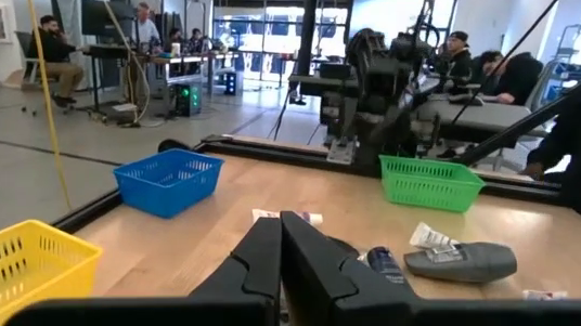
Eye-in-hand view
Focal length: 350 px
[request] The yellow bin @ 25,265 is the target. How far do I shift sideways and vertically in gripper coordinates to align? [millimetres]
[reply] You'd move 242 mm to the left and 174 mm down.
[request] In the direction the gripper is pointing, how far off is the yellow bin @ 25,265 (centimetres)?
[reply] Something like 21.2 cm.
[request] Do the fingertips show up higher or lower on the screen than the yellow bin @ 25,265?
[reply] In the shot, the fingertips appear higher than the yellow bin @ 25,265.
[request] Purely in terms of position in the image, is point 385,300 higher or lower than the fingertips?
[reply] Point 385,300 is lower in the image.
